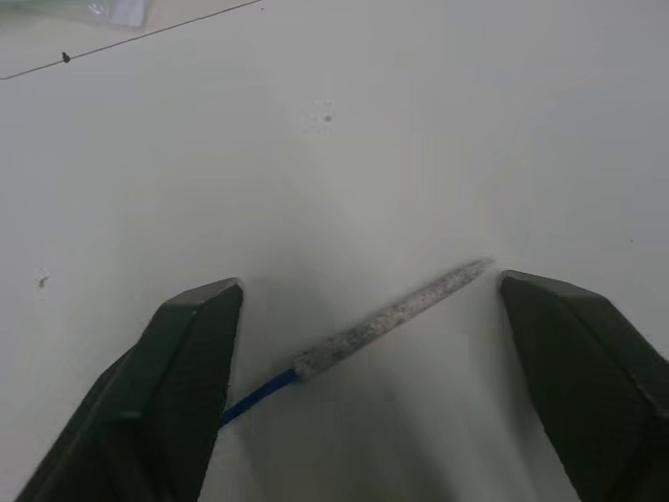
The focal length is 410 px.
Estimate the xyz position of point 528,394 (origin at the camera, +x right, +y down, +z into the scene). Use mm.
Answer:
(43, 32, 90)

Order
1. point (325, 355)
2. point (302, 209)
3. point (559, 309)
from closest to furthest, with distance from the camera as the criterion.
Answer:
point (559, 309), point (325, 355), point (302, 209)

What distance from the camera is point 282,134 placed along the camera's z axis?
131 mm

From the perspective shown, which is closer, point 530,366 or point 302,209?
point 530,366

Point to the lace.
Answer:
(393, 311)

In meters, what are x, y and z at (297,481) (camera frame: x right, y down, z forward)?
(-0.008, 0.049, 0.085)

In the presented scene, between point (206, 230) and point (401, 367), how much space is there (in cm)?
6.4

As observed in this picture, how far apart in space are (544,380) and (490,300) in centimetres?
2.4

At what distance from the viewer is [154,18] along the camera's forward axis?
168 millimetres

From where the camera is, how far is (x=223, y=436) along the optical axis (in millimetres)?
90

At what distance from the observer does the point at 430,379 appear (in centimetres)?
9.3

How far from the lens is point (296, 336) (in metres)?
0.10

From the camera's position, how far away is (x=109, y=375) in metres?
0.06

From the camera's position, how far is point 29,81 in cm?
15.7

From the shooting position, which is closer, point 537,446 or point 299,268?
point 537,446

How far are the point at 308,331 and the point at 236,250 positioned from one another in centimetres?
3.1

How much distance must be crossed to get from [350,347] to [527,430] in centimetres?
4.1

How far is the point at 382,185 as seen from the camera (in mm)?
118
